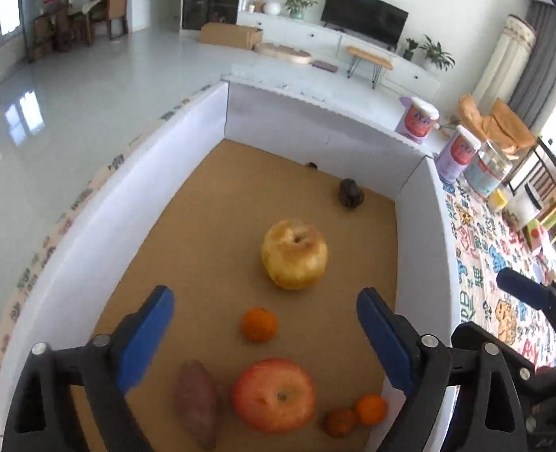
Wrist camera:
[request] How far is the spot at (70,175) from where the picture was taken, in inches? A rough figure will do.
[reply] Somewhere near 36 inches.
[request] Tell me whether the white-walled box near (118,211) is closer to the camera than the red apple near (273,395). (yes/no)
[reply] no
[request] Distance from camera: which is greater, the yellow apple near (294,253) or the dark fruit near (351,193)?
[reply] Probably the dark fruit.
[request] How much extra depth does the spot at (171,60) have over the brownish fruit near (341,422), in inches? A rough figure will do.
[reply] About 63 inches.
[request] Tell me the distance from the camera to the small orange near (260,324). Answer in inches. A rough figure will do.
[reply] Somewhere near 8 inches.
[request] Taking the sweet potato near (197,402) as the reference, how far behind it is the spot at (246,122) in depth, in inches? A rough figure will do.
[reply] 7 inches.
[request] what is distance of the spot at (124,259) to the camera
Answer in inches. A rough figure will do.
[reply] 8 inches.
